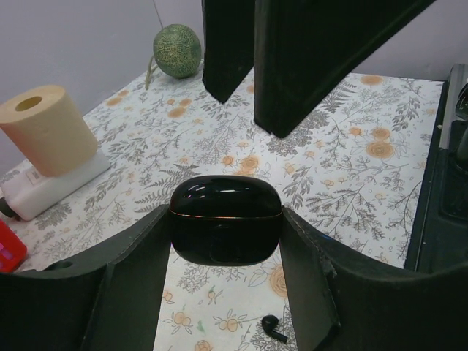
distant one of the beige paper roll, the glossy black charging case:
The beige paper roll
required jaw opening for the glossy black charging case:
5.0 cm
